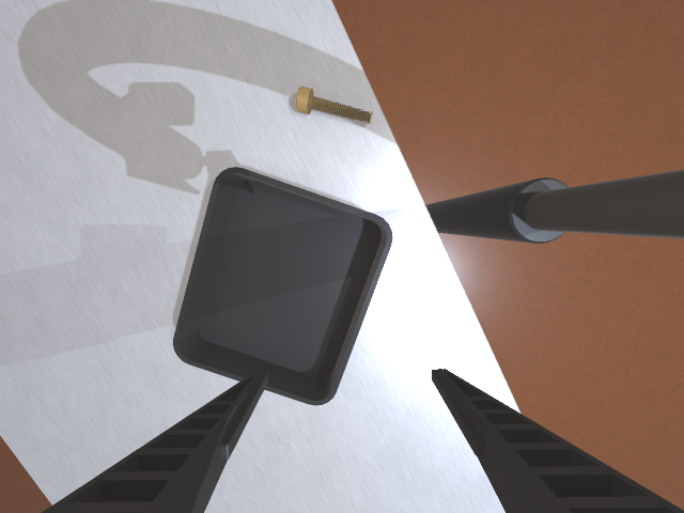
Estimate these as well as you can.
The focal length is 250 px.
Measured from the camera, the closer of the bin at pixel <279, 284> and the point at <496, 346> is the bin at pixel <279, 284>.
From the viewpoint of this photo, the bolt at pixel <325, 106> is 32.6 cm away.
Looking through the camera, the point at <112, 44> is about 34.3 cm away.
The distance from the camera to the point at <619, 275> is 103.5 cm.
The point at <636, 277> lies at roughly 103.4 cm from the camera.
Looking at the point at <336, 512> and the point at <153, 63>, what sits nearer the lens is the point at <153, 63>.
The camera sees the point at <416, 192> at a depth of 35.9 cm.
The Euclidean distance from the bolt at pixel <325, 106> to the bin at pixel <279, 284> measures 25.9 cm.
